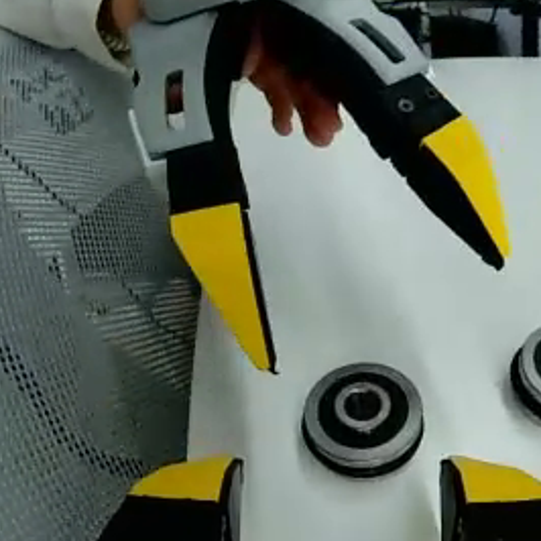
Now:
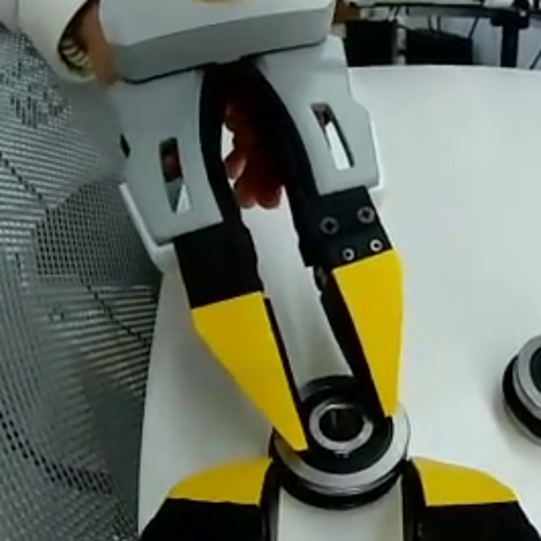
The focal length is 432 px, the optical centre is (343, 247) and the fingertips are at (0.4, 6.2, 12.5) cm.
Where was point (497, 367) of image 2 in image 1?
[504, 355]
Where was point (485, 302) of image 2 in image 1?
[496, 294]
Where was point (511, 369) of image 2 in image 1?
[517, 358]
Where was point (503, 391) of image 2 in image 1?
[510, 378]
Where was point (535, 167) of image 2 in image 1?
out of view
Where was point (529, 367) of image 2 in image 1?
[533, 356]
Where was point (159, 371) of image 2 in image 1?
[202, 363]
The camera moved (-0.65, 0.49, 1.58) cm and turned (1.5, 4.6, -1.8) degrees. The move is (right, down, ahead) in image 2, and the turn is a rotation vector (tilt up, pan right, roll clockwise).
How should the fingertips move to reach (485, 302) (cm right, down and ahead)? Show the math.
In image 1: (496, 294)
Lens distortion: too large to triangulate
Depth ≈ 18.6 cm
Right of the camera ≈ 6.4 cm
Down from the camera ≈ 2.4 cm
From the fingertips = (right, down, depth) − fingertips = (6.4, 2.4, 18.6) − (0.4, 6.2, 12.5) = (6.0, -3.8, 6.1) cm
Between the fingers? no
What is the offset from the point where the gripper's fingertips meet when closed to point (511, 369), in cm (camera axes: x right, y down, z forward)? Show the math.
In image 1: (517, 358)
Lens distortion: significant, but it mostly cancels in the depth
With the camera's turn undone = (517, 358) rotated by (-1.5, -4.6, 1.8) degrees = (475, 372)
Parallax in x = 475 − 511 = -36 px
Pixels from centre = 475 − 343 = 132 px
Depth = (focal length × move right − pixels from centre × move ahead) / parallax = (432 × (-0.65) − 132 × 1.58) / (-36) = (-280.8 − 208.56) / (-36) = -489.36 / (-36) = 13.6 cm
Right of the camera ≈ 5.7 cm
Down from the camera ≈ 4.2 cm
From the fingertips = (right, down, depth) − fingertips = (5.7, 4.2, 13.6) − (0.4, 6.2, 12.5) = (5.3, -2.0, 1.1) cm
Between the fingers? no
